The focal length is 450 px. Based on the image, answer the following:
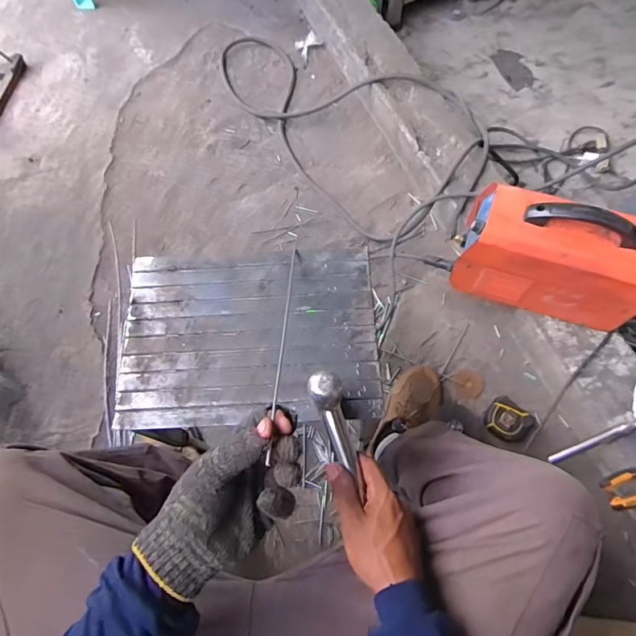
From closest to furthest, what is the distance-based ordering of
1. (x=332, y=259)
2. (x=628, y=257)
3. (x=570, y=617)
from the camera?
(x=570, y=617)
(x=332, y=259)
(x=628, y=257)

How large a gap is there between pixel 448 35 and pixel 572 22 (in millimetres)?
552

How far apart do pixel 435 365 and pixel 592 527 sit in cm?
55.6

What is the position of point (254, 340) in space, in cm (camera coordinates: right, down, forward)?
(-8.7, 3.1, 61.5)

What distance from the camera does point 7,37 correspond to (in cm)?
153.1

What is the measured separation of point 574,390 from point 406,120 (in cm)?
76.4

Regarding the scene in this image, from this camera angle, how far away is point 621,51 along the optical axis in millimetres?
1764

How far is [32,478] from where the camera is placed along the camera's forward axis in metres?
0.478

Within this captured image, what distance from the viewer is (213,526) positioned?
0.362 meters

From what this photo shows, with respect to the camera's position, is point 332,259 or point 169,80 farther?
point 169,80

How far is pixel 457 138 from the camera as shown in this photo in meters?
1.109

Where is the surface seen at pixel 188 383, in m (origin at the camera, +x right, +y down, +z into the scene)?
(-0.171, 0.087, 0.591)

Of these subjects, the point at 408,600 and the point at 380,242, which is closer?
the point at 408,600

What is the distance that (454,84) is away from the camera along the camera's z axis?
5.589ft

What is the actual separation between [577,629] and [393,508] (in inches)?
13.84

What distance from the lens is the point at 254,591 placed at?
18.51 inches

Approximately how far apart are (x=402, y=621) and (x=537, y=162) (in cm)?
157.1

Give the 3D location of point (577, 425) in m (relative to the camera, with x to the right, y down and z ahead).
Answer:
(0.496, 0.205, 0.852)

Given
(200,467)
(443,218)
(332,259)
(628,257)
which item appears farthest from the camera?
(443,218)

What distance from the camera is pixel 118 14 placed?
1.541 meters

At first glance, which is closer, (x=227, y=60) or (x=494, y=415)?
(x=494, y=415)

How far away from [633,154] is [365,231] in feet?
3.566

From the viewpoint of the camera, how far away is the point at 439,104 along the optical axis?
3.796 ft
